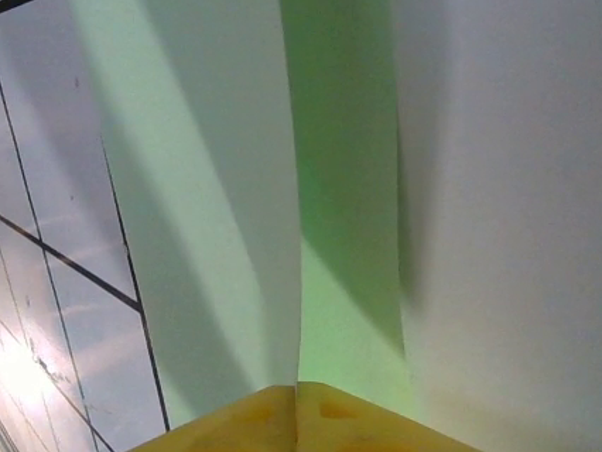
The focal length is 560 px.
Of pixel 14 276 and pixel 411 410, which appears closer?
pixel 411 410

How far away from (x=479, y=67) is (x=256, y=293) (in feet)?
0.230

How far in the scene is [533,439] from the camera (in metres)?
0.079

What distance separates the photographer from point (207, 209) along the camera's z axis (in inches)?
4.93

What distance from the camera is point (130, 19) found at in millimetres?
124

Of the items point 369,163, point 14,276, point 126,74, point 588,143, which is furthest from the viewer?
point 14,276

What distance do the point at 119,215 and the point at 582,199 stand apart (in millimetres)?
137

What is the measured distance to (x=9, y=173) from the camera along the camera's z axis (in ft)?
0.847

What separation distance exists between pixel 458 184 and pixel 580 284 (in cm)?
1.9

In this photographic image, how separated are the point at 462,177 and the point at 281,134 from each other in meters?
0.035

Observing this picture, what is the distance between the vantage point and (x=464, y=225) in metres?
0.077

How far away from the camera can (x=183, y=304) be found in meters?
0.151

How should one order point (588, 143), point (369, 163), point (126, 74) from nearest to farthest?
point (588, 143) < point (369, 163) < point (126, 74)

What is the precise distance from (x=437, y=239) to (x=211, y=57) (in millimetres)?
56

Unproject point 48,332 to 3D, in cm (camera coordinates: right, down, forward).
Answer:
(-13.4, 5.7, 29.3)

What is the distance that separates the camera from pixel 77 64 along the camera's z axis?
15.9cm

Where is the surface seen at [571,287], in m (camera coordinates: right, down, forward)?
(0.032, 0.007, 0.068)

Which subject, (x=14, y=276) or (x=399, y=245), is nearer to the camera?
(x=399, y=245)

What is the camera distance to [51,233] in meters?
0.232

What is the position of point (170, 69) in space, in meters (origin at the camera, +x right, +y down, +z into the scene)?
(-0.028, -0.034, 0.118)

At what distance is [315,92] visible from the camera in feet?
0.287

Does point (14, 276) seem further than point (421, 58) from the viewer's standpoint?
Yes

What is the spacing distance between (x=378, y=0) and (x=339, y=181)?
28 millimetres
